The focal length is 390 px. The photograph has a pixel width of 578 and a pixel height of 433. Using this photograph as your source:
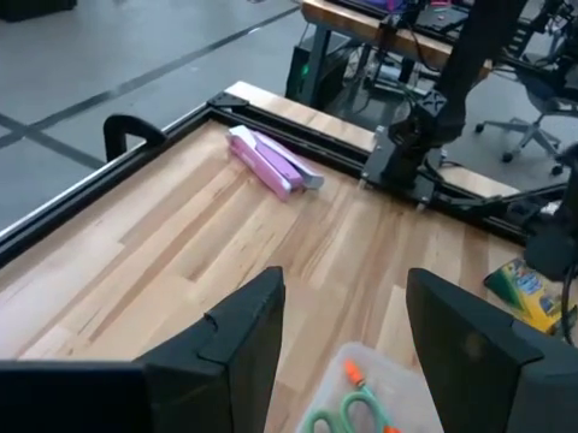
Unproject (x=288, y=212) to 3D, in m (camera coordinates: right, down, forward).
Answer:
(0.000, -0.006, 0.600)

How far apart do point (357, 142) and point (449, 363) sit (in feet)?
2.37

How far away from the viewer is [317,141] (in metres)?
0.74

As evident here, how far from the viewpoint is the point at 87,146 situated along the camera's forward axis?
79.56 inches

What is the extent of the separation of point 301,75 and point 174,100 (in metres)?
0.88

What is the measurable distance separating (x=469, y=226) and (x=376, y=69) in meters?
2.13

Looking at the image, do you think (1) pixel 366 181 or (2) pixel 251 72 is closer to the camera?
(1) pixel 366 181

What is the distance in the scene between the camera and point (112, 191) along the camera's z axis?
563 millimetres

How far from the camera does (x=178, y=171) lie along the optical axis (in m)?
0.62

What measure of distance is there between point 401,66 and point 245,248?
244.7 centimetres

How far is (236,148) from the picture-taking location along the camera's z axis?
26.44 inches

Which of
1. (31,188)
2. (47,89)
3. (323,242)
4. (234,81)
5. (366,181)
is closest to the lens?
(323,242)

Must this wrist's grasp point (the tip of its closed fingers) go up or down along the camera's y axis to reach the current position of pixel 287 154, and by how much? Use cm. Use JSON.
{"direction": "up", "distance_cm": 12.4}

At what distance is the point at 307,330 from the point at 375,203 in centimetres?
28.3

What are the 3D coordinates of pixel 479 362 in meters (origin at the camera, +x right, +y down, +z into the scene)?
(0.033, 0.026, 0.065)

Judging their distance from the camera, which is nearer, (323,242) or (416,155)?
(323,242)

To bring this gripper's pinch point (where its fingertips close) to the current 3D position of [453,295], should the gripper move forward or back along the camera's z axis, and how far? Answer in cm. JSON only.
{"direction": "back", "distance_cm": 2.8}

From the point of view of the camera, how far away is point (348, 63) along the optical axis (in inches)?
95.08

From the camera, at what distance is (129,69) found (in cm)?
271.1

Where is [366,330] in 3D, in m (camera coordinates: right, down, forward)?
(0.095, 0.138, 0.466)

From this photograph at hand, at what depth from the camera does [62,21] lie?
10.065ft

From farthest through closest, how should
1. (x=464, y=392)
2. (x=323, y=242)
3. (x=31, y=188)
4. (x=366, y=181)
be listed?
(x=31, y=188), (x=366, y=181), (x=323, y=242), (x=464, y=392)

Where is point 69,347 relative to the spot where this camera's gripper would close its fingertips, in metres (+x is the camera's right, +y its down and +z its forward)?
(-0.233, 0.109, 0.287)

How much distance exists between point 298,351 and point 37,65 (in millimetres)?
2836

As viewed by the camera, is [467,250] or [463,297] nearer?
[463,297]

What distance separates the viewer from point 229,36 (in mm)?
3477

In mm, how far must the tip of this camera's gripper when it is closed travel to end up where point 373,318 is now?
398
